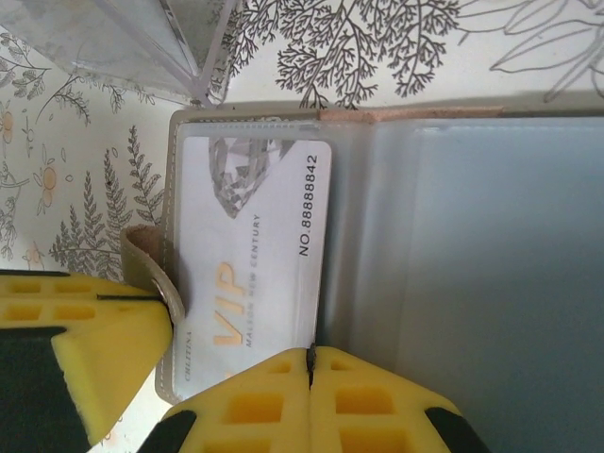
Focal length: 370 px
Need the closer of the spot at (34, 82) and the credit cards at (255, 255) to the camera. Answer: The credit cards at (255, 255)
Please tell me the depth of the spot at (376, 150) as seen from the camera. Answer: 8.8 centimeters
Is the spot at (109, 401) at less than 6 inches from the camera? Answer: Yes
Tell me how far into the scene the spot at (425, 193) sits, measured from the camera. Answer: 8.2 centimeters
